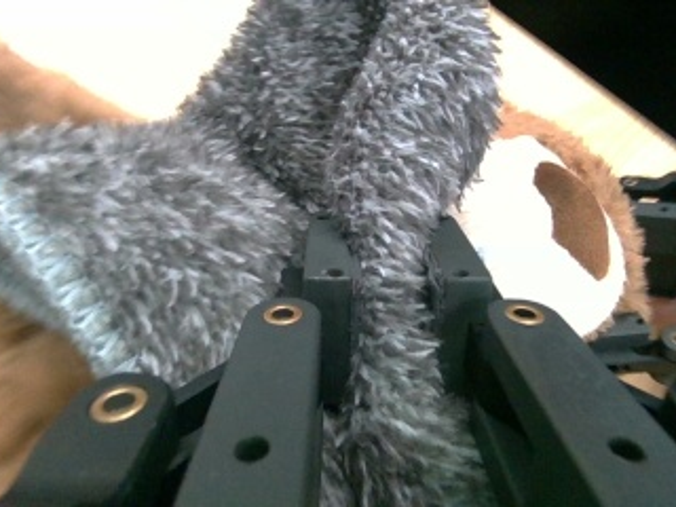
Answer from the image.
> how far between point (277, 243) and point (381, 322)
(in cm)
Around 4 centimetres, point to point.
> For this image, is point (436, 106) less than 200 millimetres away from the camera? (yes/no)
Yes
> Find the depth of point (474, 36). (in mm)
About 104 millimetres.
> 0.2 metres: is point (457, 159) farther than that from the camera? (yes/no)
No
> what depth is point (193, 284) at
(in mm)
Maybe 102 millimetres.
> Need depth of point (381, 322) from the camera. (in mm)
Depth: 86 millimetres.
